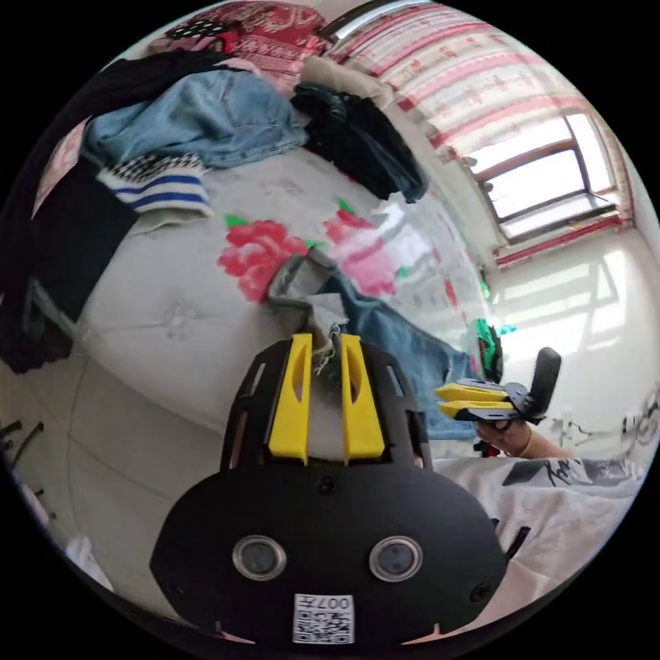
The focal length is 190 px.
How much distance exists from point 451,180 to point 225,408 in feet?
6.823

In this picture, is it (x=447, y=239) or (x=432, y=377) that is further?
(x=447, y=239)

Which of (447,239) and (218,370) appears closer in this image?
(218,370)

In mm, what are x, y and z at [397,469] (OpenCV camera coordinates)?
(20, 41, 49)

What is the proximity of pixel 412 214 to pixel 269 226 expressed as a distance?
627 millimetres

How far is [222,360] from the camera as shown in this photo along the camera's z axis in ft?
0.545

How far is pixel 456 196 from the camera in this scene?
127.5 cm

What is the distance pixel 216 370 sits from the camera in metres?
0.162

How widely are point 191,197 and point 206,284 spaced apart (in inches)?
3.99

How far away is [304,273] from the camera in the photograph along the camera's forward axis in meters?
0.222

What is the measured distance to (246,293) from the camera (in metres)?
0.194

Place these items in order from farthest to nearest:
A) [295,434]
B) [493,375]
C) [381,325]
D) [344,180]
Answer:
[493,375] > [344,180] > [381,325] > [295,434]

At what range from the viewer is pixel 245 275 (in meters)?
0.197

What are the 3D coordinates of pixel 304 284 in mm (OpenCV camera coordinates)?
(-33, -60, 221)

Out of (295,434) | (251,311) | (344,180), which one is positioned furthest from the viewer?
(344,180)

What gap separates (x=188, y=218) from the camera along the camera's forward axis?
0.158 m

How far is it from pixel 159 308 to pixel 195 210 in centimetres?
12.0

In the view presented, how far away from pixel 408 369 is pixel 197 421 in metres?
0.328

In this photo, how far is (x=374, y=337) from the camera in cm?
28.5

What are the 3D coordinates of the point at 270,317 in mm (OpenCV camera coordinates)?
(-67, -20, 205)

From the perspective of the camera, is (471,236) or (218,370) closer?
(218,370)

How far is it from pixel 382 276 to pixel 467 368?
445mm

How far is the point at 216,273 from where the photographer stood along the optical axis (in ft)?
0.579
